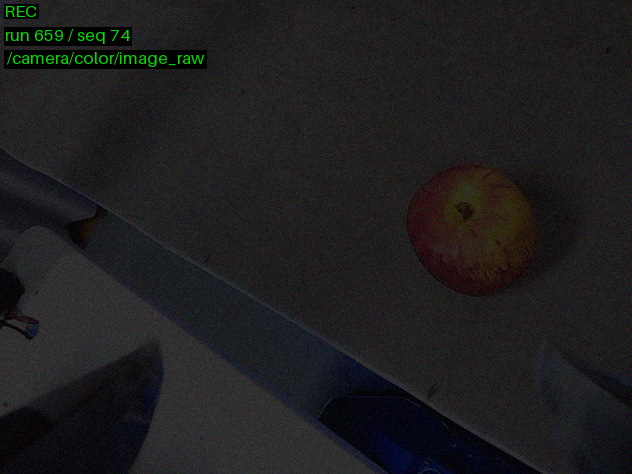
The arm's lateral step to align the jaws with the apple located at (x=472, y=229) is 63 mm to the right.
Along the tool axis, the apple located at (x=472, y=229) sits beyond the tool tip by 159 mm.
